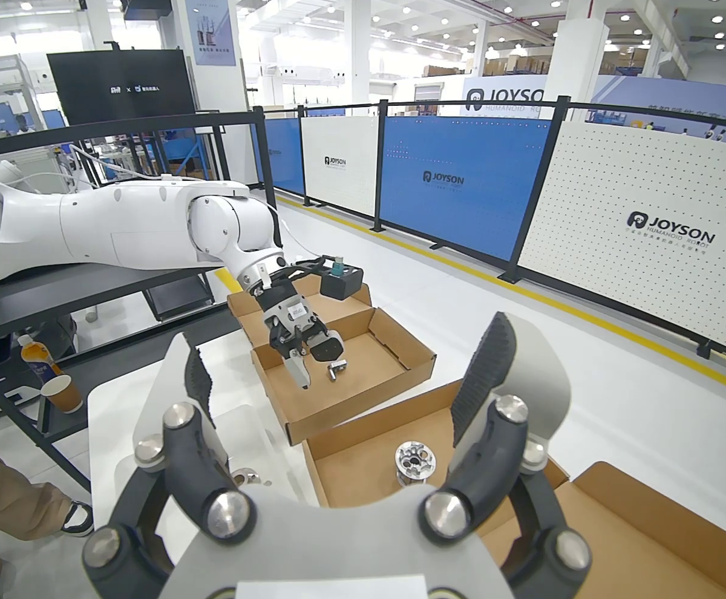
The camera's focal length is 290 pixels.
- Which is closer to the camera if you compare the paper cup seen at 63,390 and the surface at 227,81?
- the paper cup seen at 63,390
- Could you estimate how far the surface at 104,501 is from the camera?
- roughly 0.4 metres
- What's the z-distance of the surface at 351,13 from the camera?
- roughly 4.0 metres
